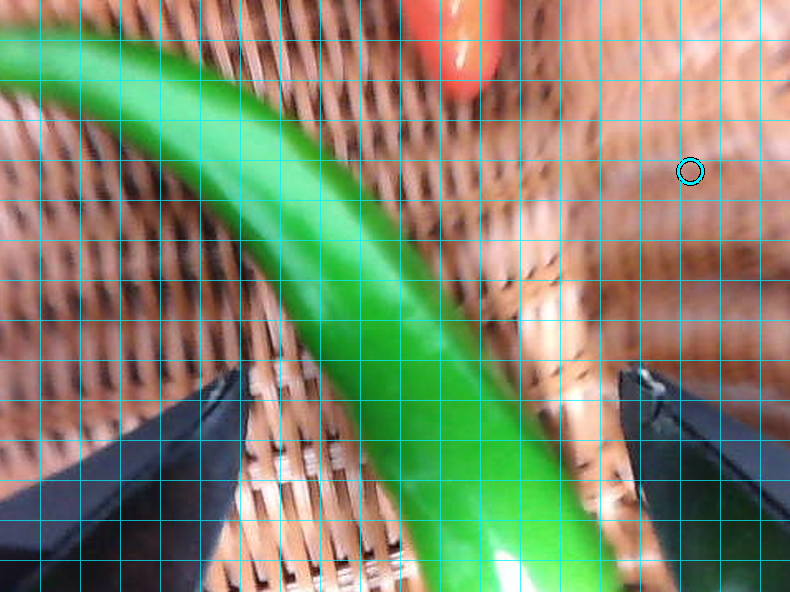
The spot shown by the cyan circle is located 2.4 inches from the end effector's fingertips.
